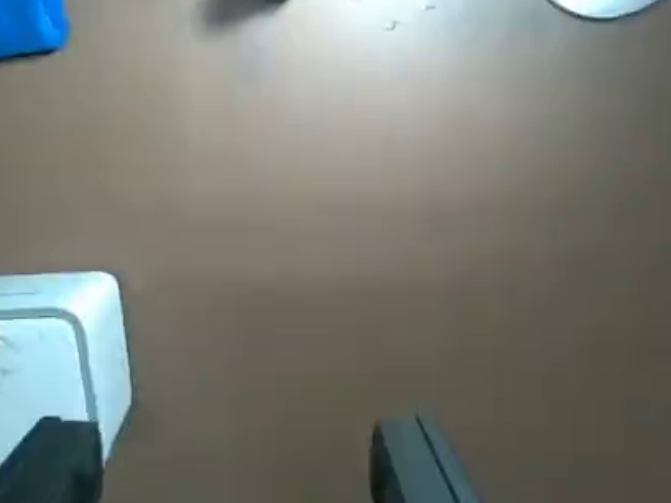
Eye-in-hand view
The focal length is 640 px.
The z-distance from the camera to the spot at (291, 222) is 573 millimetres.
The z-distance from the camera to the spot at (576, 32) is 546 millimetres.
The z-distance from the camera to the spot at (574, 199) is 584 millimetres.
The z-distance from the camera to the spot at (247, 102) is 544 millimetres.
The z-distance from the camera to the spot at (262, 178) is 561 millimetres.
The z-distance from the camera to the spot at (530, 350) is 620 millimetres.
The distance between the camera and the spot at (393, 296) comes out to 598 millimetres.
